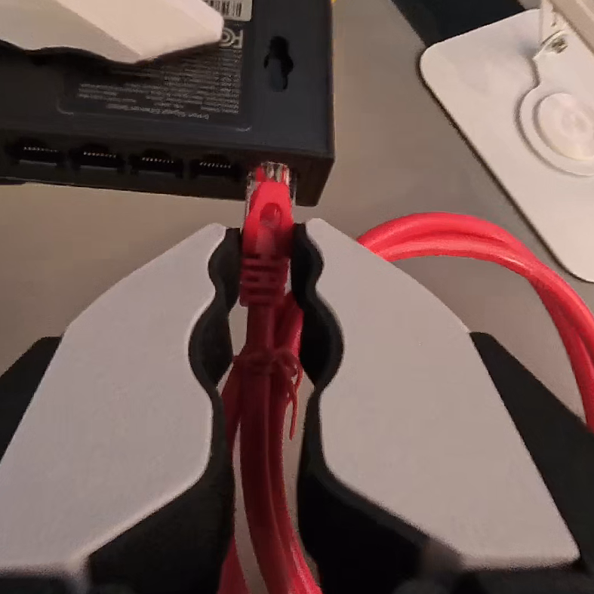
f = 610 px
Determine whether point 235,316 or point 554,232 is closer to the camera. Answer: point 235,316
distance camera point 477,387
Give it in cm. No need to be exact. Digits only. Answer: 9
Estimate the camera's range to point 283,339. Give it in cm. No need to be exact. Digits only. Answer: 14
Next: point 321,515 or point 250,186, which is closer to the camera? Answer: point 321,515
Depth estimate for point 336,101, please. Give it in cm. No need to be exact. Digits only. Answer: 45
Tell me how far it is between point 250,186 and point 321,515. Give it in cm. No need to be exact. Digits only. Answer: 9
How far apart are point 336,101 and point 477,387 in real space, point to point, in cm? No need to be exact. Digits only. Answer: 40
